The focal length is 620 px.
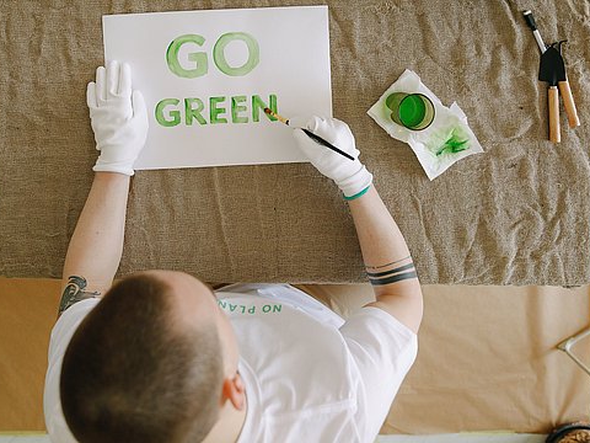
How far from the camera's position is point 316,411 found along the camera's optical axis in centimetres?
78

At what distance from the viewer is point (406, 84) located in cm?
94

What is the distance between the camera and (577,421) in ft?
4.70

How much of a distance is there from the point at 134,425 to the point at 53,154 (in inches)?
20.2

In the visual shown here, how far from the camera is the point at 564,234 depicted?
37.9 inches

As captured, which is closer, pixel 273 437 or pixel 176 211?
pixel 273 437

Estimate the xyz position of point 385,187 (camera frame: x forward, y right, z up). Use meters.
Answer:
(0.95, 0.14, 0.05)

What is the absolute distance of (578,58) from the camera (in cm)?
96

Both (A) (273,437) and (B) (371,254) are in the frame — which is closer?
(A) (273,437)

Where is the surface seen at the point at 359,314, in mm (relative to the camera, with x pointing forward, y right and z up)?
(879, 91, -131)

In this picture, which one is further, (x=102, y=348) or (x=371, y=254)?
(x=371, y=254)

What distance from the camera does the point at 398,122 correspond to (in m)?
0.94

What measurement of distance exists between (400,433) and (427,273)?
634 mm

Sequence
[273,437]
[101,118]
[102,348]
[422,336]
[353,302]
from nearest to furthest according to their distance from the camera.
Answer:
[102,348] → [273,437] → [101,118] → [353,302] → [422,336]

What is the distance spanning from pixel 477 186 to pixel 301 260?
11.4 inches

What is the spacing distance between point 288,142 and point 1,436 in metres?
1.03

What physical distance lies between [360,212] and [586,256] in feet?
1.20

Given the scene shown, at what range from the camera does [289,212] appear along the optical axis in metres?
0.95

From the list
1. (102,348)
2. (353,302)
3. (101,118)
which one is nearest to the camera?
(102,348)

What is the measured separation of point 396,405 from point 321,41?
87cm

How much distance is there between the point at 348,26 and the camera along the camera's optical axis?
95 centimetres

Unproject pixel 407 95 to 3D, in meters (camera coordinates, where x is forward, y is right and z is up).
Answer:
(0.94, 0.17, 0.19)

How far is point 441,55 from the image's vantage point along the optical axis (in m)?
0.96
